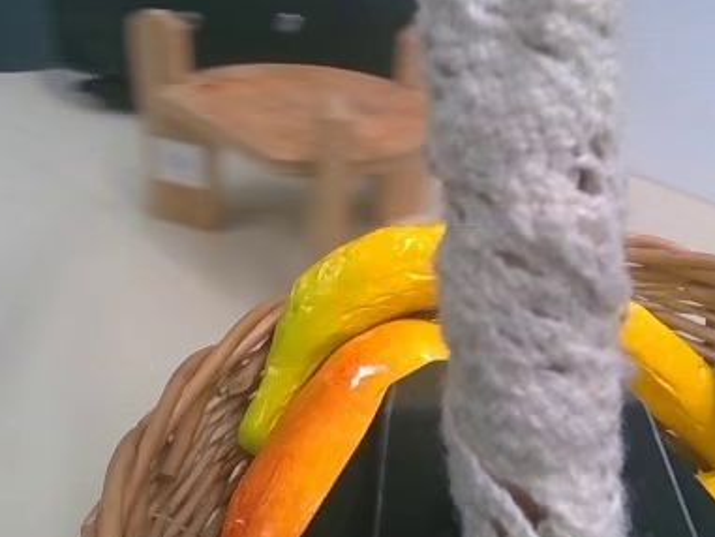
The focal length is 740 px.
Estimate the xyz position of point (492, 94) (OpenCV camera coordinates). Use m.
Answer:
(0.011, -0.014, 0.061)

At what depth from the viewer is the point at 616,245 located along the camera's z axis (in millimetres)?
59

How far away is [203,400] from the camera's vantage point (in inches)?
7.50

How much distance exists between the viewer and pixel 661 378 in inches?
7.58

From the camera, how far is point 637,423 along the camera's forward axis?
0.07m

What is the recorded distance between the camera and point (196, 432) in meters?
0.19

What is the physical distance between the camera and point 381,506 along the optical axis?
0.208ft

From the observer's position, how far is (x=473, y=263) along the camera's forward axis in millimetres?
60

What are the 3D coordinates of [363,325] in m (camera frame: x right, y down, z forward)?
(0.002, 0.016, 0.205)

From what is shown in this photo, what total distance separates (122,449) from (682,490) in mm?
135

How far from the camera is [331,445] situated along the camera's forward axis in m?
0.16

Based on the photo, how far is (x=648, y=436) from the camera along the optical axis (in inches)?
2.75

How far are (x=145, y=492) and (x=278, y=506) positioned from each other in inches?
1.29

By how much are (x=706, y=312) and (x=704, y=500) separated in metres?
0.17

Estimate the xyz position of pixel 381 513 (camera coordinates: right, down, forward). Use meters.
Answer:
(0.002, 0.021, 0.063)

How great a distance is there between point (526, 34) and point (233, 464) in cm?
16.3
